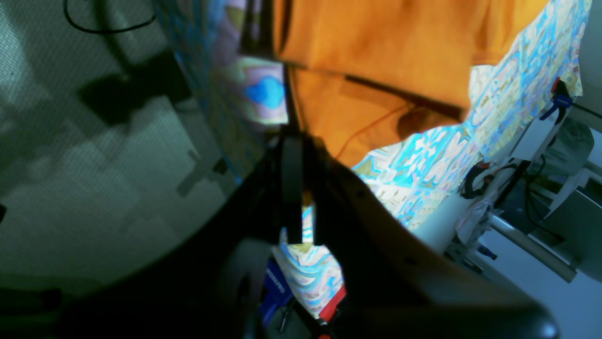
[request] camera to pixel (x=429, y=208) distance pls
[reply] around 37 cm
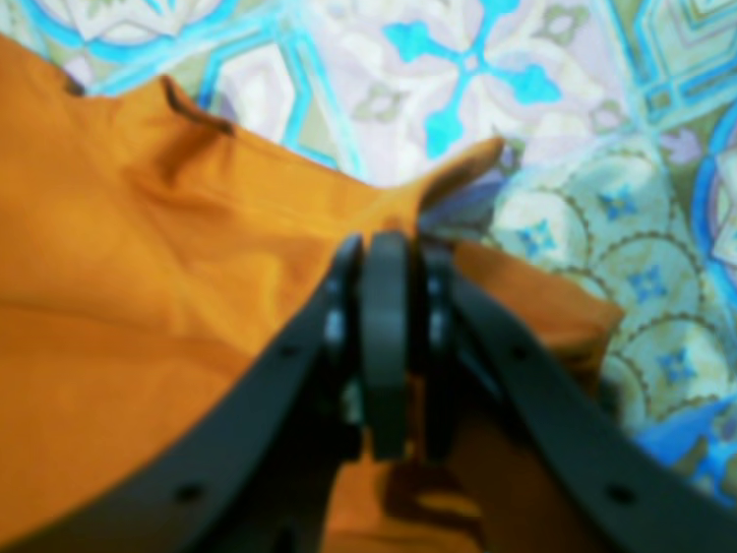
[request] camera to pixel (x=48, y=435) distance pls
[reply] around 17 cm
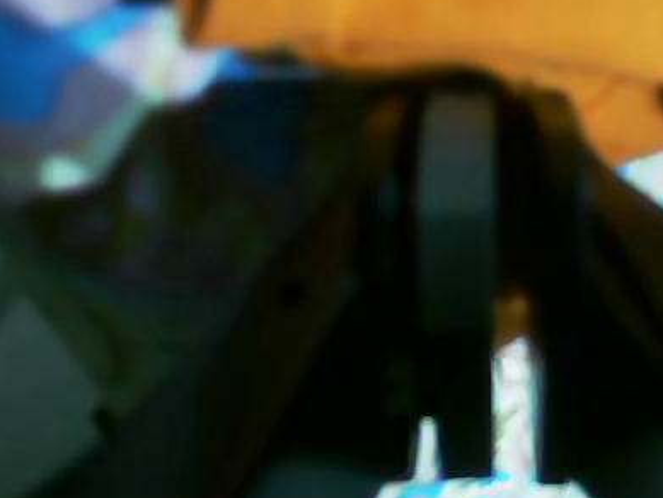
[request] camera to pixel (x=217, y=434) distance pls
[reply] around 7 cm
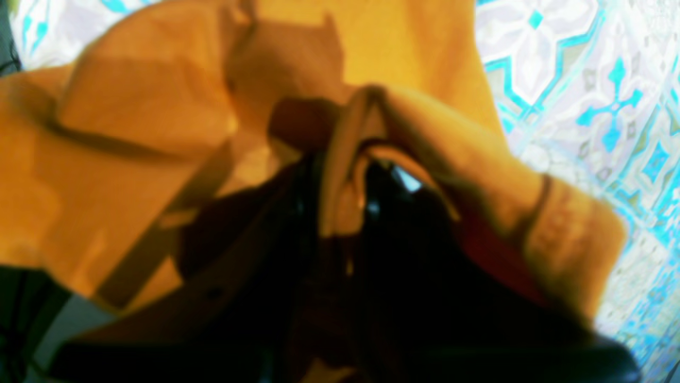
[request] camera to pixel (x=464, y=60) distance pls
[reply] around 13 cm
